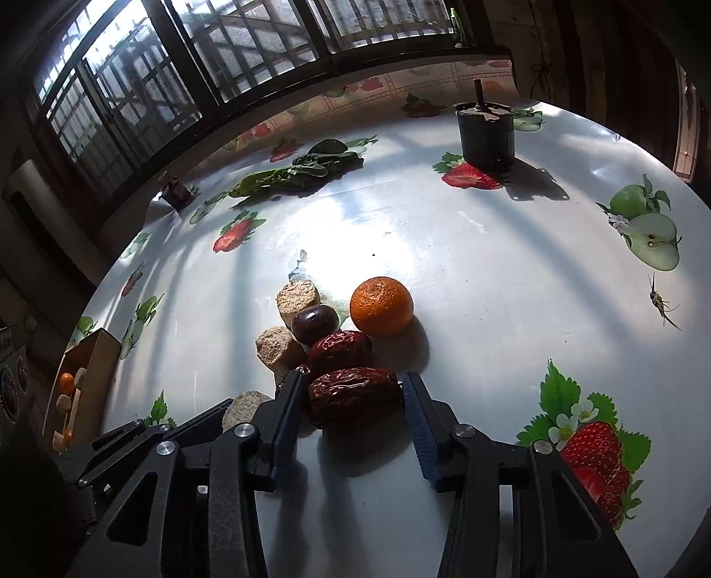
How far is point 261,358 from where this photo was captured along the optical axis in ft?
0.46

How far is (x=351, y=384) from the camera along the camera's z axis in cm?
11.0

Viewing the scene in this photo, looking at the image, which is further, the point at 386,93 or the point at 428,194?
the point at 386,93

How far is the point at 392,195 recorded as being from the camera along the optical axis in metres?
0.23

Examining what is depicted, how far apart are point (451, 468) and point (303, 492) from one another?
0.08 metres

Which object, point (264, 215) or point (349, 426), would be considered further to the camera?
point (264, 215)

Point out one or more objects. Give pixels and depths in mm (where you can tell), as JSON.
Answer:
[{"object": "black cup", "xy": [486, 138], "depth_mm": 188}, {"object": "cardboard box", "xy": [88, 383]}]

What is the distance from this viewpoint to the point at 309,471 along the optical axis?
0.368 ft

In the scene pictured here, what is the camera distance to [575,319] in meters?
0.11

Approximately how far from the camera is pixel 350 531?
3.51 inches

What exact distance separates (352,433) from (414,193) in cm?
19.6

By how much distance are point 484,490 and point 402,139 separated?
14.74 inches

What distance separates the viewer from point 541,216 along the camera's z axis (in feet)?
0.52

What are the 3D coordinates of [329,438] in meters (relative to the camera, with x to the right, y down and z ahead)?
(-0.010, 0.063, 0.120)

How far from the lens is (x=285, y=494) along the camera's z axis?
107 mm

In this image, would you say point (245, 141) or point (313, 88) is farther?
point (313, 88)

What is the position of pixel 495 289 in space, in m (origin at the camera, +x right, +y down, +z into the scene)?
(0.081, -0.010, 0.138)

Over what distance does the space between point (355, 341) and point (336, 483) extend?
69 mm
